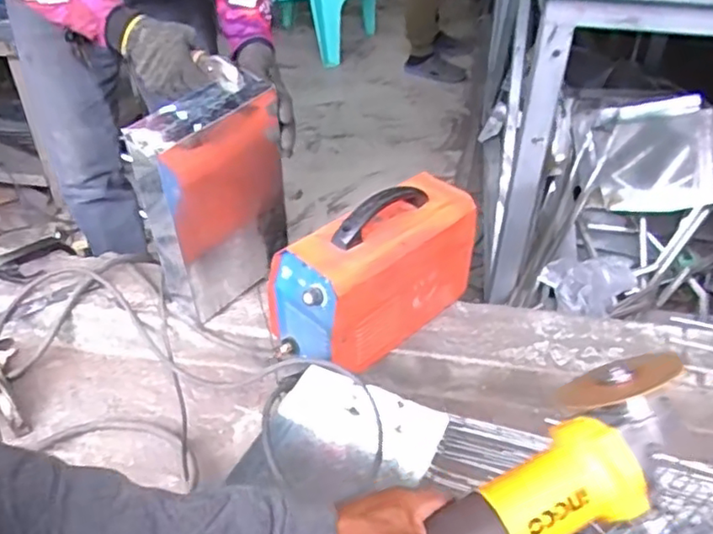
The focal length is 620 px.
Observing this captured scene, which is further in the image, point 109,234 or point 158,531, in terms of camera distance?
point 109,234

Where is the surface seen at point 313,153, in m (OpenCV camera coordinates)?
(-0.161, -0.426, 2.356)

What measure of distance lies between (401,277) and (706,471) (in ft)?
1.840

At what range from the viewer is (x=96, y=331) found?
1126 millimetres

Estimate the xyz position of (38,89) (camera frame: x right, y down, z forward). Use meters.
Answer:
(-0.606, -0.338, 1.208)

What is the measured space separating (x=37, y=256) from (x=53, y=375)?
0.727ft

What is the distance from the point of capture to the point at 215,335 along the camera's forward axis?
1058mm

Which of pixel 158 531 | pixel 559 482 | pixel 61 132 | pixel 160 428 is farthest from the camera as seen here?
pixel 61 132

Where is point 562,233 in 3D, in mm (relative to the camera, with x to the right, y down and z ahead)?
(477, -78, 1436)

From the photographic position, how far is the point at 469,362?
101.8 cm

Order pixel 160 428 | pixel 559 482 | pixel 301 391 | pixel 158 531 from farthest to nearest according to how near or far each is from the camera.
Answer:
pixel 160 428, pixel 301 391, pixel 559 482, pixel 158 531

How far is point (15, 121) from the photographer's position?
2085 millimetres

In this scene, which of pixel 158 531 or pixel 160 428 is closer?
pixel 158 531

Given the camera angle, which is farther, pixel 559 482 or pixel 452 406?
pixel 452 406

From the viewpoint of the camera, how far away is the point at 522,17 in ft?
5.080

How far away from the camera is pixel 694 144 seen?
1.712 m

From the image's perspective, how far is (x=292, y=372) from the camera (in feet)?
3.008

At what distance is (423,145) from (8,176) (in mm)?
1404

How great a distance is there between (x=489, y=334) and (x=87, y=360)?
27.98 inches

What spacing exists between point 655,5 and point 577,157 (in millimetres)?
738

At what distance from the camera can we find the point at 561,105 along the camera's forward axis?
1.654 meters

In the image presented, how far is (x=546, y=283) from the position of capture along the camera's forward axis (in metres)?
1.344

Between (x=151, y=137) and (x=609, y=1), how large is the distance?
718mm
